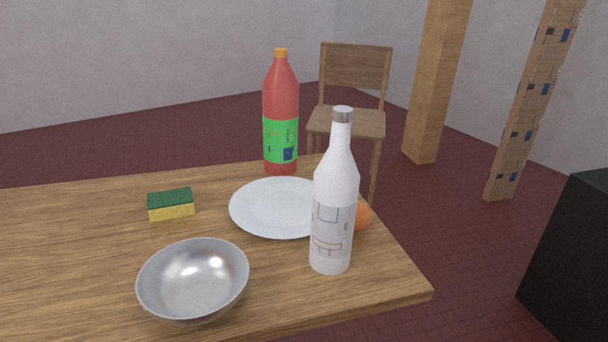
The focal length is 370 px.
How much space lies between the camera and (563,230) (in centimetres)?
137.5

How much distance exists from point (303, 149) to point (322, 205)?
224.7cm

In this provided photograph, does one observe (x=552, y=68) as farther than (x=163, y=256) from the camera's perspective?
Yes

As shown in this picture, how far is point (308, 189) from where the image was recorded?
34.93 inches

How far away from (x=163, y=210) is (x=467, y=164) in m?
2.45

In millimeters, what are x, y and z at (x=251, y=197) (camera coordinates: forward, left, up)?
(853, 121, -62)

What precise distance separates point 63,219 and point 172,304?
0.36 metres

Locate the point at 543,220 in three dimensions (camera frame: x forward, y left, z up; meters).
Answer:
(2.141, -1.386, -0.289)

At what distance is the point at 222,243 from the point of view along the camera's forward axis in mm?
651

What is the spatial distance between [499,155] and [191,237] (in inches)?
77.49

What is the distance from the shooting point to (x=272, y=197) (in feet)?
2.84

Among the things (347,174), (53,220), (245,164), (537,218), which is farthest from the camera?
(537,218)

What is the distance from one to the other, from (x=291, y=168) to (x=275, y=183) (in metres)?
0.07

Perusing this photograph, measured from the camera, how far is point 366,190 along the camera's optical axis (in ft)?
7.75

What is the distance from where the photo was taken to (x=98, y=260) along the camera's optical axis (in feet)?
2.22

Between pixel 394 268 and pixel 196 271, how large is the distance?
35.8 centimetres

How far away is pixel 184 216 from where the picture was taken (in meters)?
0.79

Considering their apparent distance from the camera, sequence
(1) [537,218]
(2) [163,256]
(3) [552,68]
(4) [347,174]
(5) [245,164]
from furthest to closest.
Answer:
1. (1) [537,218]
2. (3) [552,68]
3. (5) [245,164]
4. (2) [163,256]
5. (4) [347,174]

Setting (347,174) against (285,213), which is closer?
(347,174)

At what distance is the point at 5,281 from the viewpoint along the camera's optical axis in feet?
2.05

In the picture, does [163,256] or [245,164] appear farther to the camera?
[245,164]

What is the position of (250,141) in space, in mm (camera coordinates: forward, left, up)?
(2923, 421, 234)

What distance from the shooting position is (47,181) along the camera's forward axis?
232.5cm
